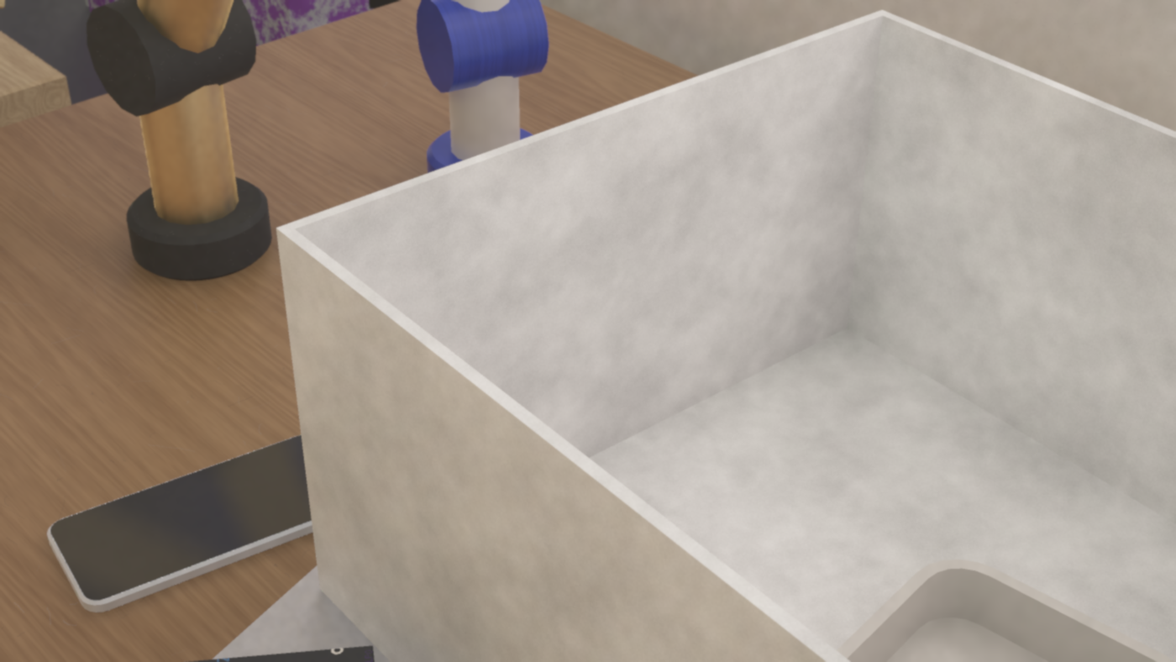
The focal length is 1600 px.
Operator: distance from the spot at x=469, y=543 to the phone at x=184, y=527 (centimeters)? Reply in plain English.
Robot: A string stretched from the spot at x=469, y=543 to the phone at x=184, y=527 would measure 26.0 centimetres.
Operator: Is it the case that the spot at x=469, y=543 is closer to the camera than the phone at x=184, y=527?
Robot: Yes
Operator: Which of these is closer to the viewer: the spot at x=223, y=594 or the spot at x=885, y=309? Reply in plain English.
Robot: Looking at the spot at x=223, y=594 and the spot at x=885, y=309, what sits nearer the lens is the spot at x=223, y=594.
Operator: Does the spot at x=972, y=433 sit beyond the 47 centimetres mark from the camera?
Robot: Yes
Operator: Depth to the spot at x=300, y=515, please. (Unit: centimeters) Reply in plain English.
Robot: Along the camera's viewing axis, the spot at x=300, y=515 is 88.4 centimetres out.
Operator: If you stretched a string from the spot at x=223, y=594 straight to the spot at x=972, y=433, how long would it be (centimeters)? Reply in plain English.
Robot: The Euclidean distance from the spot at x=223, y=594 to the spot at x=972, y=433 measures 44.1 centimetres.
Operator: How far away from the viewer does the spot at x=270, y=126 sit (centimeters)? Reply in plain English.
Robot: The distance from the camera to the spot at x=270, y=126 is 129.0 centimetres.
